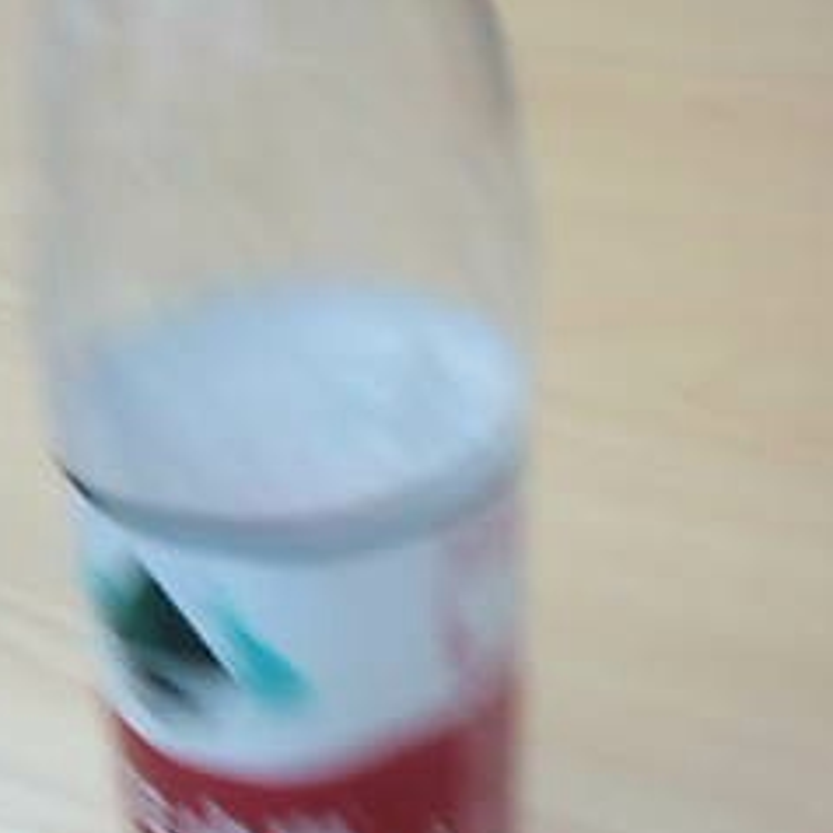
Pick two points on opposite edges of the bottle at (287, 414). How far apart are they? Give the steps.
Real size ≈ 5.9 cm
Edges: (54, 414), (523, 414)
Apparent size = 523 - 54 = 469 px
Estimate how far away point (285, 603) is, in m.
0.19
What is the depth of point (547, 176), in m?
0.58
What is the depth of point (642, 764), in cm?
33.3
